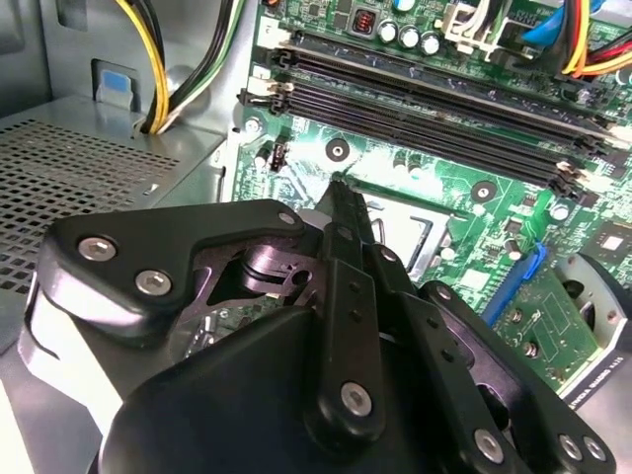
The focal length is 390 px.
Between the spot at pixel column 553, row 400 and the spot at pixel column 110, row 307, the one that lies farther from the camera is the spot at pixel column 553, row 400.
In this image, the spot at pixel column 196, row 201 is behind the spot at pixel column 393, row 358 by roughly 0.101 m.
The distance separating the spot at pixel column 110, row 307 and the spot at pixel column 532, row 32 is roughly 0.153 m.
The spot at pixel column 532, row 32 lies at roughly 0.133 m from the camera.
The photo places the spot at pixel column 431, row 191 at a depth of 0.199 m.
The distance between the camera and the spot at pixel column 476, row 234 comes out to 0.208 m.
